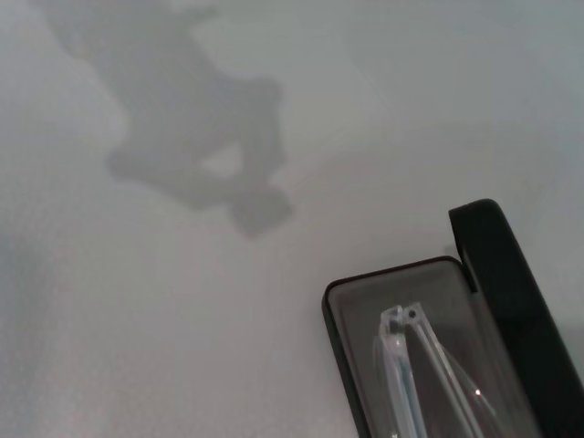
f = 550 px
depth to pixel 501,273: 18.3 cm
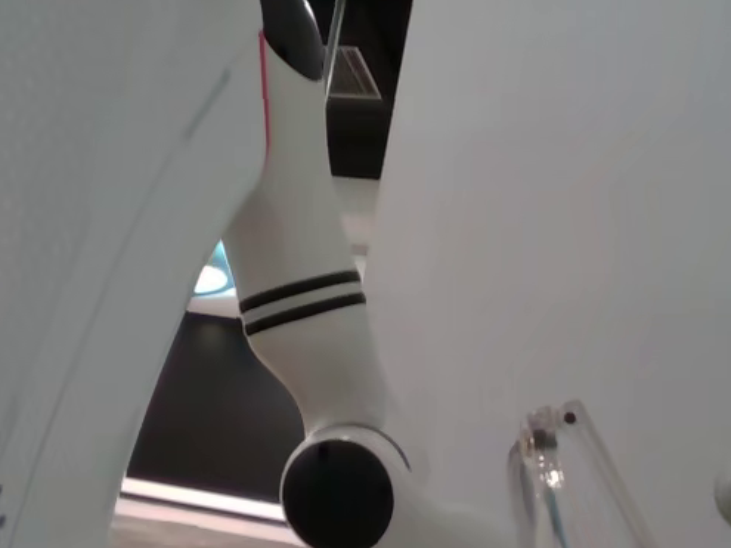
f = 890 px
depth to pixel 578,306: 82.2 cm
